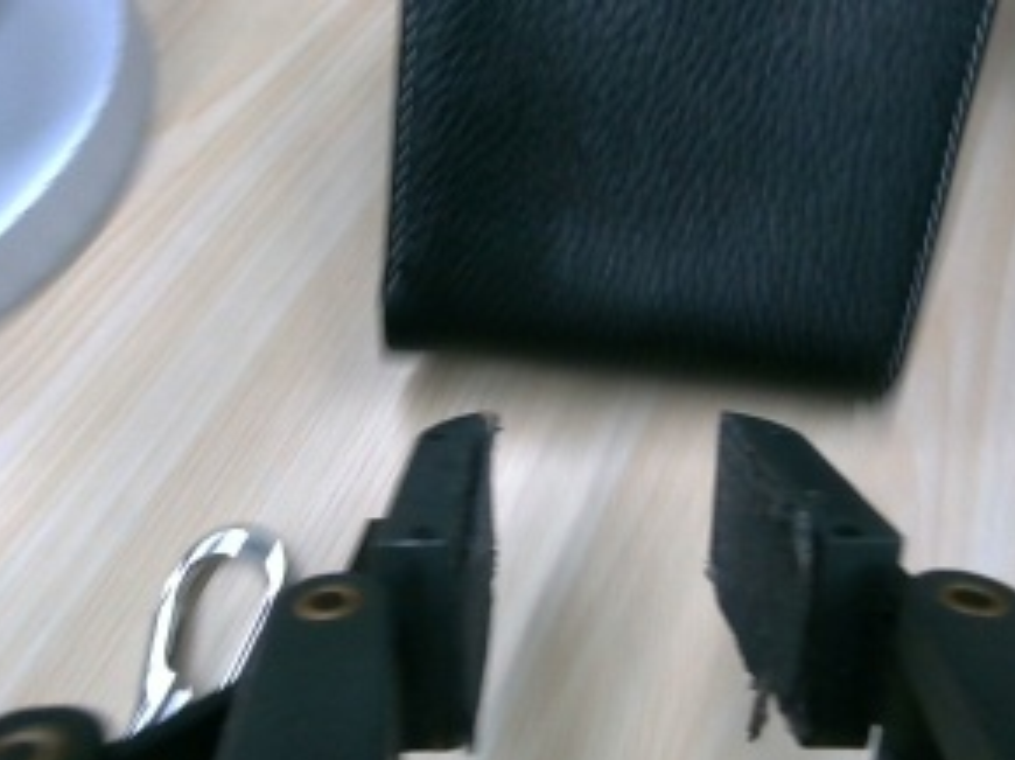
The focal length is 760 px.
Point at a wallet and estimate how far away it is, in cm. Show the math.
Location: (680, 173)
Edges: (395, 159), (943, 198)
Size in the image = sqrt((943 - 395)^2 + (198 - 159)^2) = 549 px
Actual size ≈ 10.3 cm
Distance = focal length * actual size / size in the image = 760 * 10.3 / 549 = 14.3 cm
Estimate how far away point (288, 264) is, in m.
0.170
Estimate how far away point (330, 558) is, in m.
0.143
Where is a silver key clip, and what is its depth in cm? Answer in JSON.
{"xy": [215, 607], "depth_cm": 13.9}
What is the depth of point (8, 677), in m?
0.135
